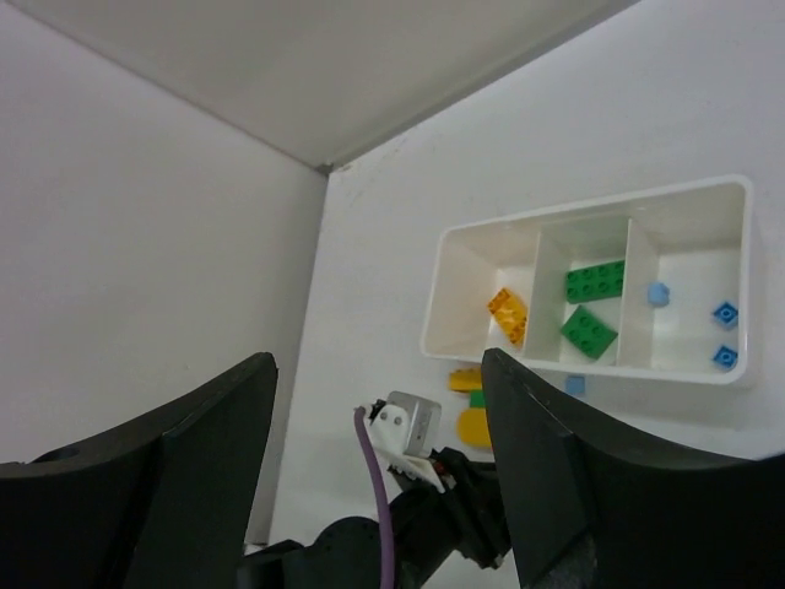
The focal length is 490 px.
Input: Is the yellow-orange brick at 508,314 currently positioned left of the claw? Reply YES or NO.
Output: NO
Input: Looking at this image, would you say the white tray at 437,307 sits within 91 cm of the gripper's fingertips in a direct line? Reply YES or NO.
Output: YES
